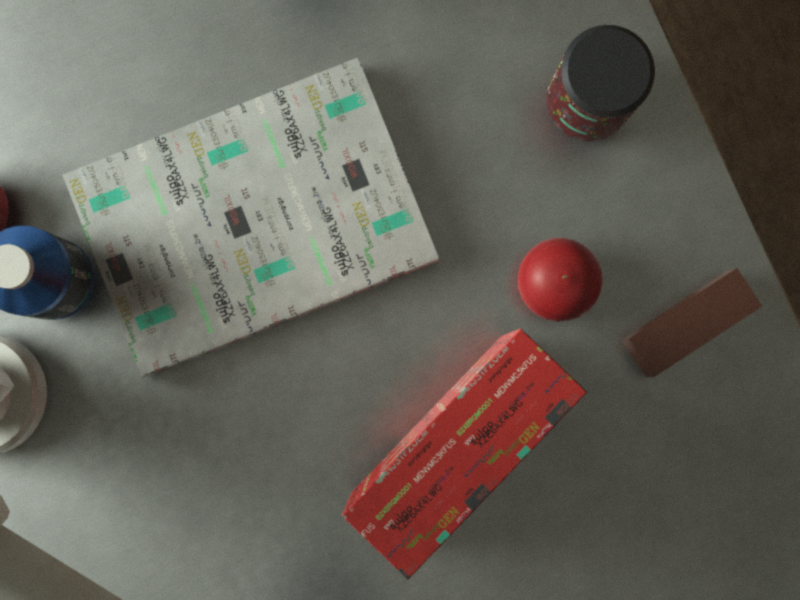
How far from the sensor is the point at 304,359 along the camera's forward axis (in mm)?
1219

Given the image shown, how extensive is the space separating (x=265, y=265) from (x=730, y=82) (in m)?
0.86

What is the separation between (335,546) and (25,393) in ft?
0.86

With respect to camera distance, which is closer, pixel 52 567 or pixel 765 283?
pixel 52 567

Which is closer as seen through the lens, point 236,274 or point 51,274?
point 51,274

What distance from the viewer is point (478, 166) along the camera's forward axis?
1.23 meters

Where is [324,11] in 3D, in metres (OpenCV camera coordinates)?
(-0.059, -0.225, 1.232)

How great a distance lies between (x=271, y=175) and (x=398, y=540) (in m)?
0.33

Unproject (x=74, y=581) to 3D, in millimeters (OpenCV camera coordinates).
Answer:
(-166, 144, 804)

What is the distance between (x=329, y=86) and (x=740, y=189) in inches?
37.94

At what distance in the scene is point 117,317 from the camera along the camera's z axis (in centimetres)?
122.0

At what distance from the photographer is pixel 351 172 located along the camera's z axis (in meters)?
1.20

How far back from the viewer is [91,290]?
1218mm

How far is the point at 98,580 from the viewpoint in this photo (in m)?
1.21

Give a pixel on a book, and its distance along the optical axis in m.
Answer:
[250, 218], 1.194 m

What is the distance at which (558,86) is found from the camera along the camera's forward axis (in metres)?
1.14

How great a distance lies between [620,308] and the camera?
1220 mm

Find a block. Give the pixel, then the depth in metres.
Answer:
[691,323], 1.179 metres

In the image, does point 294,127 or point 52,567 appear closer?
point 52,567
